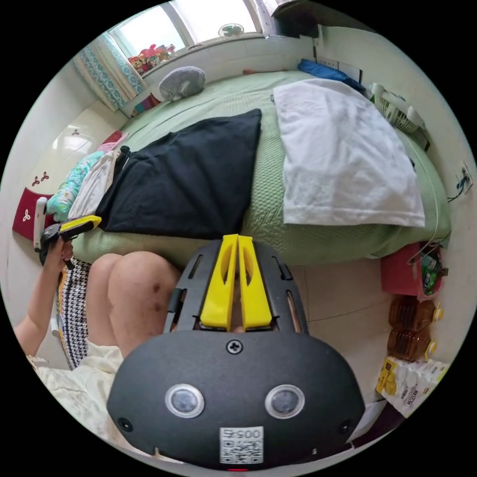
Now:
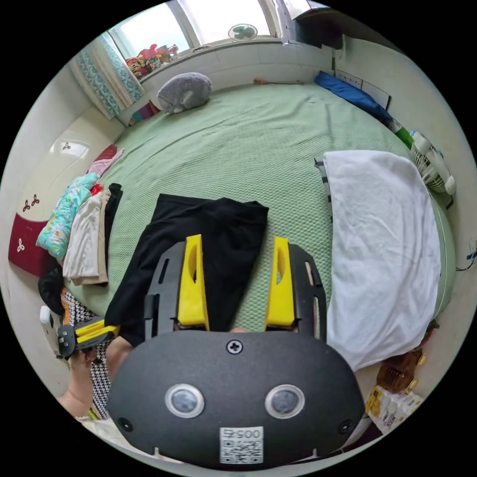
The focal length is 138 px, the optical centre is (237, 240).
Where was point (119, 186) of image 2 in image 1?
[128, 148]
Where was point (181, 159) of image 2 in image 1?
[179, 122]
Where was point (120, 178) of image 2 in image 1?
hidden
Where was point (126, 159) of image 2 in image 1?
[131, 138]
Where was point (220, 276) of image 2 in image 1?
[201, 162]
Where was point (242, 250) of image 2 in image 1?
[217, 146]
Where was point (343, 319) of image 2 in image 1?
[293, 150]
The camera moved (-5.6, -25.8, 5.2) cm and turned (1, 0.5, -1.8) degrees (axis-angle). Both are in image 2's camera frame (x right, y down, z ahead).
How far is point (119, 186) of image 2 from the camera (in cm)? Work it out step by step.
In image 1: (128, 148)
Lens distortion: too large to triangulate
Depth: about 44.9 cm
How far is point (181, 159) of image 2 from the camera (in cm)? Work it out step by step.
In image 1: (179, 122)
Lens distortion: too large to triangulate
Depth: about 42.4 cm
